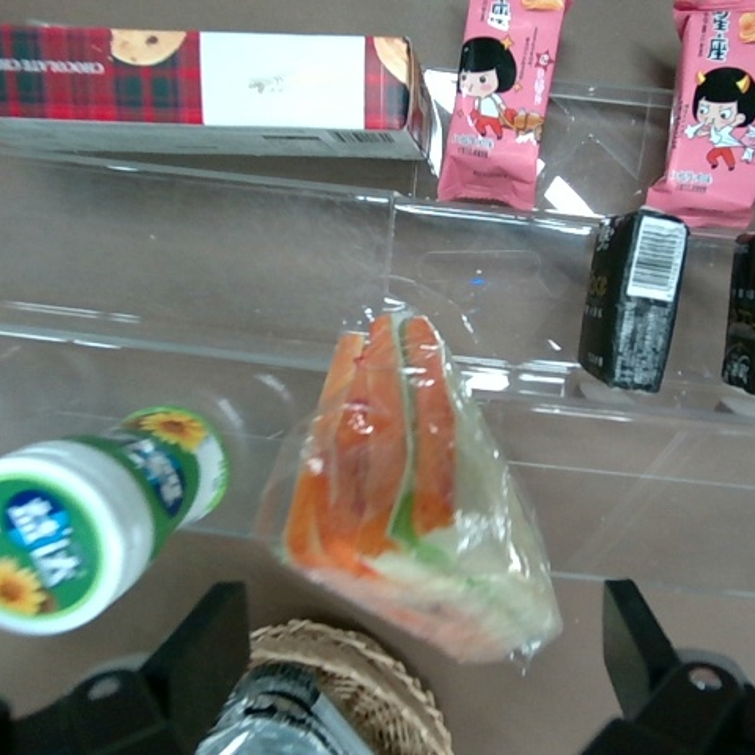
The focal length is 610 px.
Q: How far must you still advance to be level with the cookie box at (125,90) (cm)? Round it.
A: 14 centimetres or so.
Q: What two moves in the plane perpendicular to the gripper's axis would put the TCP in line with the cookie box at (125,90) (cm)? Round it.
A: You'd move 15 centimetres to the left and 17 centimetres up.
